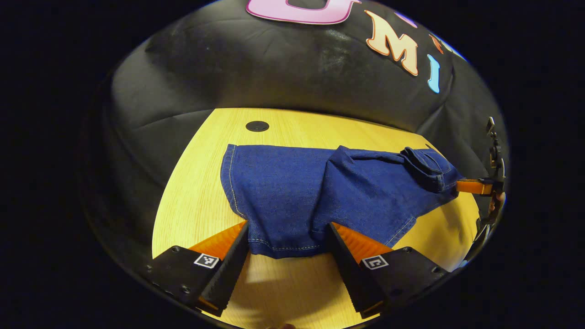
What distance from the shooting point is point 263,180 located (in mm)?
188

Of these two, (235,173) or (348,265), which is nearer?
(348,265)

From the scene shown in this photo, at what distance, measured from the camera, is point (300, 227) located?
148mm

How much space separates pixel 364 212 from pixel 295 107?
0.366 meters

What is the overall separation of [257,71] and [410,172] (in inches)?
18.25

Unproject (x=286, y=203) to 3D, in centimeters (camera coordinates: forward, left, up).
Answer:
(16.8, 0.7, -4.9)

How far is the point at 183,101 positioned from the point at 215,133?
19.7 cm

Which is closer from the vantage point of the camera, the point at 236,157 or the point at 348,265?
the point at 348,265

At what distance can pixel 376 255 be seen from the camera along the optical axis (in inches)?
2.80

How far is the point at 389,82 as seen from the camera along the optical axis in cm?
33.8

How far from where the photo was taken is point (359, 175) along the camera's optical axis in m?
0.205

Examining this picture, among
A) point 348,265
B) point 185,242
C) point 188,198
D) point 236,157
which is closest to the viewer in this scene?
point 348,265

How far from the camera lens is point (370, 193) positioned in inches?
7.59

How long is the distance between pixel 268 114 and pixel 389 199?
35.7cm

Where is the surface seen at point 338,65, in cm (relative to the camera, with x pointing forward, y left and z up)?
(29.6, -12.8, 31.8)

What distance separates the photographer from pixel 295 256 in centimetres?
12.5

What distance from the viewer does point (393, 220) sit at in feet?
0.528

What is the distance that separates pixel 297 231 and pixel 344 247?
6.4cm

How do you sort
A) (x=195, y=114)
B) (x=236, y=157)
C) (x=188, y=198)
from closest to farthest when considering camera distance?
(x=188, y=198) < (x=236, y=157) < (x=195, y=114)

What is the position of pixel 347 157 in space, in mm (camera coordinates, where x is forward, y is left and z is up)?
(230, -92, 18)

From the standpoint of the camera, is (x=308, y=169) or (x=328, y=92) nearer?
(x=308, y=169)

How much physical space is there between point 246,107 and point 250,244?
386 millimetres

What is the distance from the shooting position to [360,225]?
0.152 m
